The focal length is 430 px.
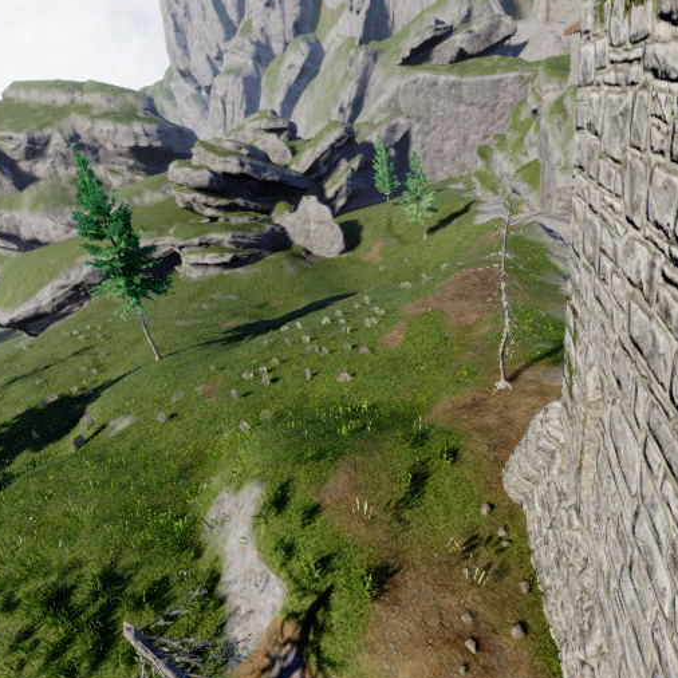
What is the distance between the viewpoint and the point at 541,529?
10632 mm

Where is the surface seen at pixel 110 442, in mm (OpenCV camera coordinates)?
(-12358, 5570, 22807)

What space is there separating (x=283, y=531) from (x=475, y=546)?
17.7 feet

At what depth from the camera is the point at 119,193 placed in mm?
64168

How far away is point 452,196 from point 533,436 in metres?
61.2

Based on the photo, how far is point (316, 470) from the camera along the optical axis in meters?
14.5

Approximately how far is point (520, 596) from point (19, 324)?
215 ft

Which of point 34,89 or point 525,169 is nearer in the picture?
point 525,169

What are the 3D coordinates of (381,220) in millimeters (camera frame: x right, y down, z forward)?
(6186, -17851, 64200)

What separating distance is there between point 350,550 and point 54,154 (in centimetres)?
8068

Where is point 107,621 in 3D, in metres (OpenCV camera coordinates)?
(-7.17, 8.70, 13.17)

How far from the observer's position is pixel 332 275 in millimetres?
54870

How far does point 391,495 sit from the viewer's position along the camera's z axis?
13284mm

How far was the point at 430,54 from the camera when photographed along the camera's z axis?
71190 mm

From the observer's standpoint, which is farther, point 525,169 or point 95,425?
point 525,169

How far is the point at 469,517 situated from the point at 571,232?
817 centimetres

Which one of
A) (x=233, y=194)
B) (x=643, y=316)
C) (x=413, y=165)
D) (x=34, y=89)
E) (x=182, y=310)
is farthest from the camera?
(x=34, y=89)

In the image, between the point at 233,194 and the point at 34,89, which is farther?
the point at 34,89

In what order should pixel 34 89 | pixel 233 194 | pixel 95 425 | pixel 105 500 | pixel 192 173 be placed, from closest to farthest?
pixel 105 500 → pixel 95 425 → pixel 192 173 → pixel 233 194 → pixel 34 89

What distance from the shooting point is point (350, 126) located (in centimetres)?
6561

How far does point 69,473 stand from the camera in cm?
2039

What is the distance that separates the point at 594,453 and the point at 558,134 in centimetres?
3621

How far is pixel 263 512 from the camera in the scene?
536 inches
